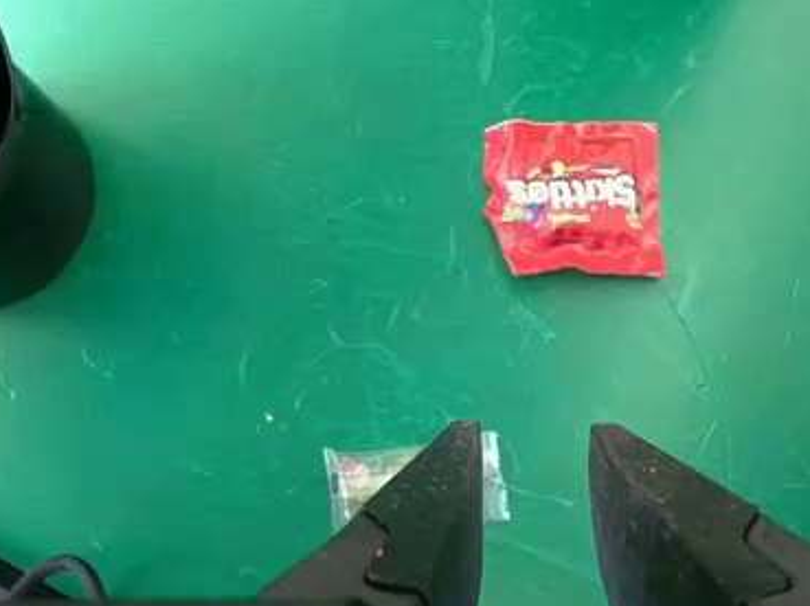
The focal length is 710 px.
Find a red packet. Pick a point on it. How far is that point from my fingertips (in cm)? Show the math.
Where the fingertips would meet: at (540, 454), depth ≈ 11.0 cm
Red packet: at (571, 170), depth ≈ 31.7 cm
Forward = object depth − fingertip depth = 31.7 − 11.0 = 20.7 cm
Right of the fingertips ≈ 3.3 cm
Down from the fingertips ≈ -9.0 cm
Total distance = √(forward² + right² + down²) = √(20.7² + 3.3² + (-9.0)²) = 22.8 cm
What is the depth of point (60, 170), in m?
0.30
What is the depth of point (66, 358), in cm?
32.5
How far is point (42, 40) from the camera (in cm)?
34.7
